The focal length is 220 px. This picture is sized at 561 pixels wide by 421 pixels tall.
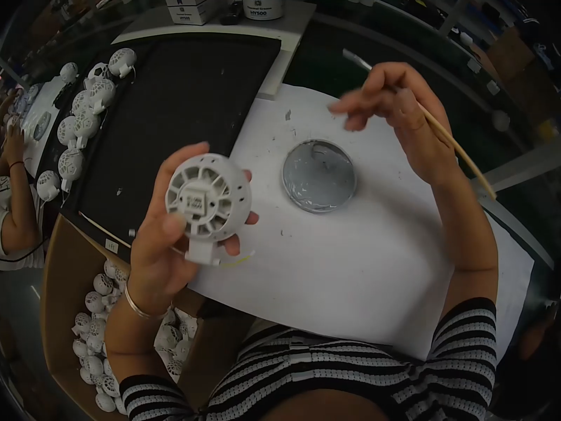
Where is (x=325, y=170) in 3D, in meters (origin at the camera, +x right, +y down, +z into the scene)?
(0.061, -0.054, 0.283)

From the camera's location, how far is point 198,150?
14.4 centimetres

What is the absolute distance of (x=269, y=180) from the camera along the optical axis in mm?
294

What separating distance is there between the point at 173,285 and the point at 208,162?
118 mm

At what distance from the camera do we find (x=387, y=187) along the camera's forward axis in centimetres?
28.7

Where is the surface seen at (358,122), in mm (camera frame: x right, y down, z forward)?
(63, -71, 156)

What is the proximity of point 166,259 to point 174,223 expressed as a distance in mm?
48

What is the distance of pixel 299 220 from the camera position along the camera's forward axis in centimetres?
28.4

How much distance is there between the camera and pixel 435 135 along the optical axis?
0.389ft

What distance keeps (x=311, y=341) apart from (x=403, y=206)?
0.255 meters

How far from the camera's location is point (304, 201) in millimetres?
272

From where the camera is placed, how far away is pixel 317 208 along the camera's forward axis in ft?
0.893

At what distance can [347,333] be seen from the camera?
10.09 inches

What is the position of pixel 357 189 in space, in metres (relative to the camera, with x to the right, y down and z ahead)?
(0.107, -0.029, 0.285)

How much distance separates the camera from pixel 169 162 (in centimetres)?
14.6
